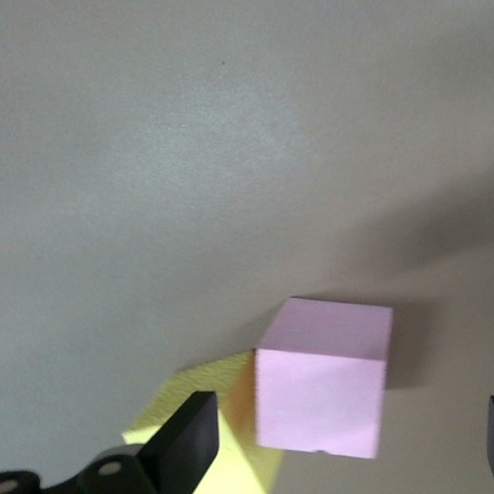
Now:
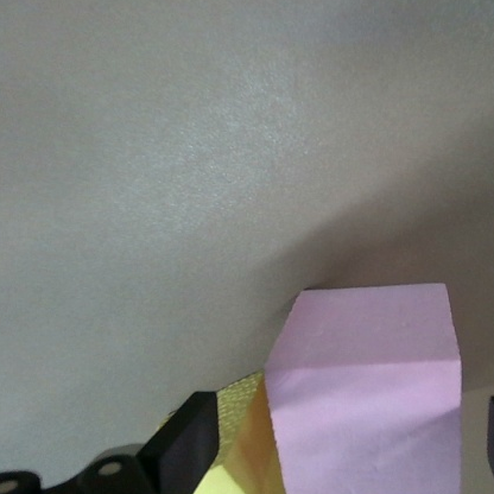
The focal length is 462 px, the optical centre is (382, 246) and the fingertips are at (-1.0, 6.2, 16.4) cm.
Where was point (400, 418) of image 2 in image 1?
[342, 395]
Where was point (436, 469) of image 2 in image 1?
[361, 432]
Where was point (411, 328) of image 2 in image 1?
[360, 335]
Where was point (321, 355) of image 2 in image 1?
[297, 345]
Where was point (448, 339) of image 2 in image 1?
[383, 346]
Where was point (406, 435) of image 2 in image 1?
[344, 406]
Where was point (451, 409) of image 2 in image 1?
[376, 393]
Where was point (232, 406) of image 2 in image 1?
[227, 372]
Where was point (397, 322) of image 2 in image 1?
[352, 330]
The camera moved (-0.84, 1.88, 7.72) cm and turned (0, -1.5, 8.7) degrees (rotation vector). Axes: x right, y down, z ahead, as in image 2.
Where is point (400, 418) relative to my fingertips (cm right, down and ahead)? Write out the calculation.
In image 1: (342, 395)
Lens distortion: small
With the camera's turn undone = (342, 395) rotated by (0, 1.5, -8.7) degrees = (377, 398)
Disparity in x = 377 - 400 = -23 px
Pixels from centre = 377 - 382 = -5 px
Depth = (focal length * move right - pixels from centre * move ahead) / disparity = (462 * (-0.84) - (-5) * 7.72) / (-23) = (-388.08 - (-38.6)) / (-23) = -349.48 / (-23) = 15.2 cm
Right of the camera = (x - centre x) * depth / focal length = (400 - 382) * 15.2 / 462 = 0.6 cm
Down from the camera = (y - centre y) * depth / focal length = (418 - 246) * 15.2 / 462 = 5.7 cm
Offset = (right, down, depth) - fingertips = (0.6, 5.7, 15.2) - (-1.0, 6.2, 16.4) = (1.6, -0.5, -1.2) cm
Is that point where the fingertips would close? yes
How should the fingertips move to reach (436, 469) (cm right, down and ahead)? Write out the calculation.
In image 1: (361, 432)
Lens distortion: small
With the camera's turn undone = (361, 432) rotated by (0, 1.5, -8.7) degrees = (401, 432)
Disparity in y = 432 - 469 = -37 px
Pixels from centre = 432 - 246 = 186 px
Depth = (focal length * move down - pixels from centre * move ahead) / disparity = (462 * 1.88 - 186 * 7.72) / (-37) = (868.56 - 1435.92) / (-37) = -567.36 / (-37) = 15.3 cm
Right of the camera = (x - centre x) * depth / focal length = (436 - 382) * 15.3 / 462 = 1.8 cm
Down from the camera = (y - centre y) * depth / focal length = (469 - 246) * 15.3 / 462 = 7.4 cm
Offset = (right, down, depth) - fingertips = (1.8, 7.4, 15.3) - (-1.0, 6.2, 16.4) = (2.8, 1.2, -1.1) cm
Is that point where the fingertips would close? maybe
